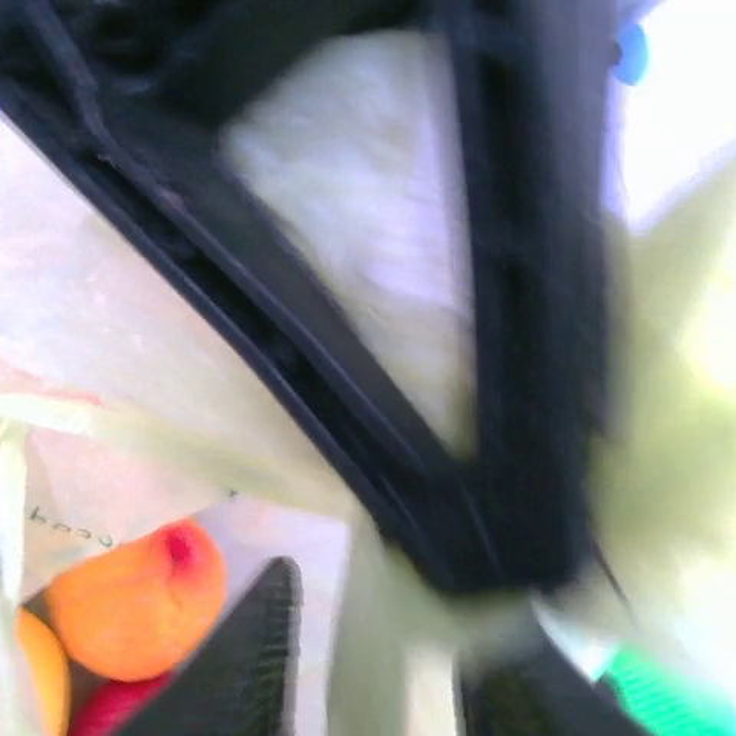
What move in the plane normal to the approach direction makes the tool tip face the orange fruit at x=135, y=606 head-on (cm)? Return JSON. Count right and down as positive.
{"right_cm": -9.1, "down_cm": 11.1}
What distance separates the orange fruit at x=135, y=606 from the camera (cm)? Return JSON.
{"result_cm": 23.1}
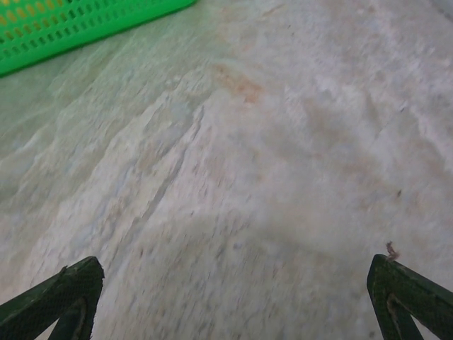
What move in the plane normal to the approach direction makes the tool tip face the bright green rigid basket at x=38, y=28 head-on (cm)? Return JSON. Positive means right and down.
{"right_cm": -16.1, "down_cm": -7.9}
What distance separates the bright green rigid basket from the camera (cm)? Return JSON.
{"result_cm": 22.4}
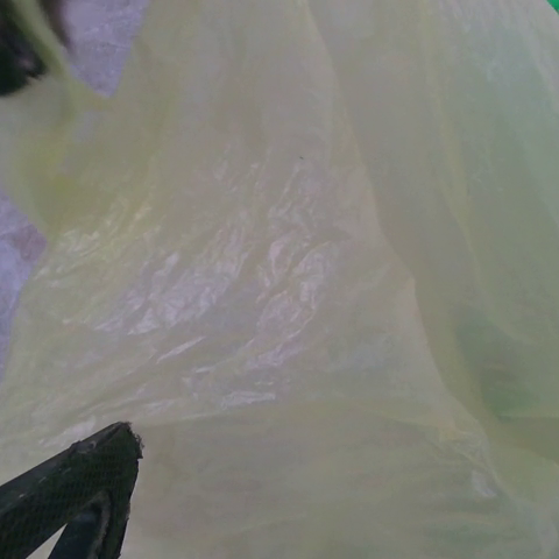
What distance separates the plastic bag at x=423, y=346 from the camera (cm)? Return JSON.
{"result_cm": 26.8}
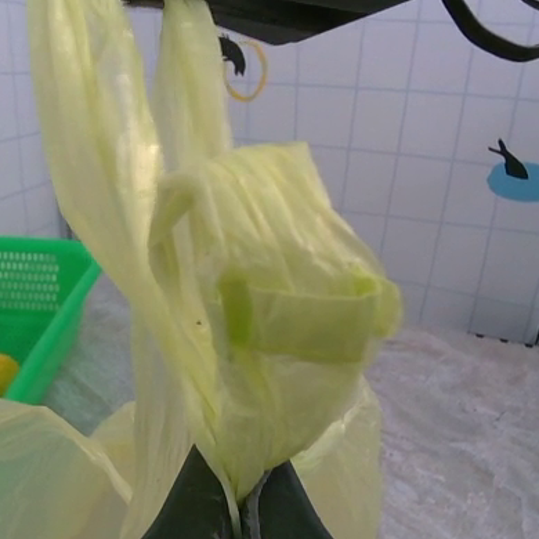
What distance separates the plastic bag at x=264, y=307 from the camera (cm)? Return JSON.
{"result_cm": 7.7}
